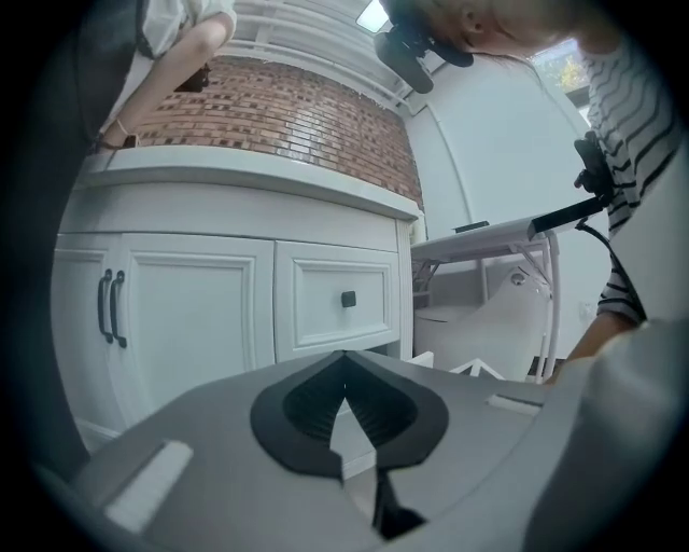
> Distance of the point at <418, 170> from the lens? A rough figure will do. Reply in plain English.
The camera sees the point at <418, 170> at a depth of 140 cm.
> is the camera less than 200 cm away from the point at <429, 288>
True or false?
True
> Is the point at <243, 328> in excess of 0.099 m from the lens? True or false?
True
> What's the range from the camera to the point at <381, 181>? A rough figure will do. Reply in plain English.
The point at <381, 181> is at a depth of 112 cm.
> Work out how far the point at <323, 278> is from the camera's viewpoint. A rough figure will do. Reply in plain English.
The z-distance from the camera to the point at <323, 278> is 30 cm.
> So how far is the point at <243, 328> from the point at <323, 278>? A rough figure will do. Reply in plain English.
A straight line from the point at <243, 328> to the point at <323, 278> would be 16 cm long.
